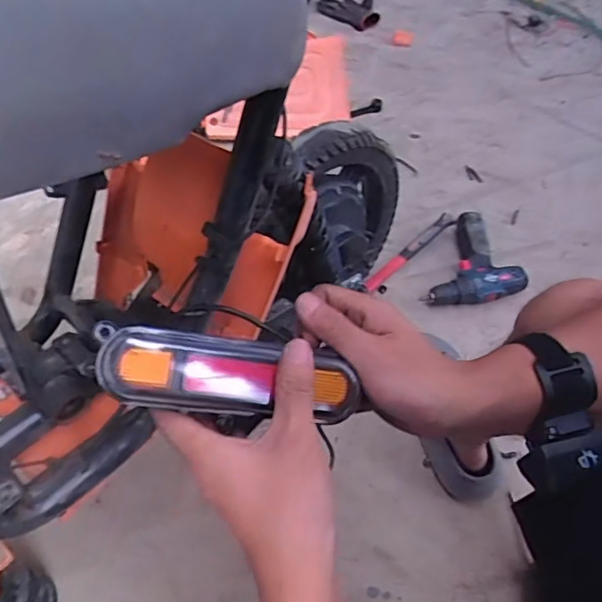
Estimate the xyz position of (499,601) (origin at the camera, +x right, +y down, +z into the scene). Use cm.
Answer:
(25.9, 39.3, 75.0)

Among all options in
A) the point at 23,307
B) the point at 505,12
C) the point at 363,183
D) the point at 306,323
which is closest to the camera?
the point at 306,323

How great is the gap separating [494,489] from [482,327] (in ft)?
0.975

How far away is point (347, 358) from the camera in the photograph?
1.158 ft

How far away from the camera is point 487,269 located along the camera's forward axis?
3.450 ft

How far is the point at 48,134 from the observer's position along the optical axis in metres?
0.309

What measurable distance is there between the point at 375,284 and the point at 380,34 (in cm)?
107.0

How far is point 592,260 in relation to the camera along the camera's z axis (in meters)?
1.124

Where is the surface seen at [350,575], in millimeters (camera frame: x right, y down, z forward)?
(66, 365, 762)

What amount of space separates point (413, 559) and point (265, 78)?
2.201 feet

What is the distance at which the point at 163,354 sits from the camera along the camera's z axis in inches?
12.78

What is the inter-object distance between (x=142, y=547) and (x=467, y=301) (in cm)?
66.6

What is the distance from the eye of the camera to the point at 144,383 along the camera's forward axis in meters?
0.321

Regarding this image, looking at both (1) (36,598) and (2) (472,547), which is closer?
(1) (36,598)

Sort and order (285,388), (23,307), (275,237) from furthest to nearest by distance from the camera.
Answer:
(23,307)
(275,237)
(285,388)

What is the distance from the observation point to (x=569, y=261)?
1121 mm

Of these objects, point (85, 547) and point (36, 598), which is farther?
point (85, 547)

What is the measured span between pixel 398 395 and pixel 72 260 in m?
0.452

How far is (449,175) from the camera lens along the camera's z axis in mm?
1311

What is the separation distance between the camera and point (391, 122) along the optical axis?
1.451 metres

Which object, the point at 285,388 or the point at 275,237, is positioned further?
the point at 275,237

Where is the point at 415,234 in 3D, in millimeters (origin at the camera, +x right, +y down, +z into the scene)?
(232, -134, 1161)

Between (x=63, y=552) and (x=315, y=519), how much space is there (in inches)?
25.10
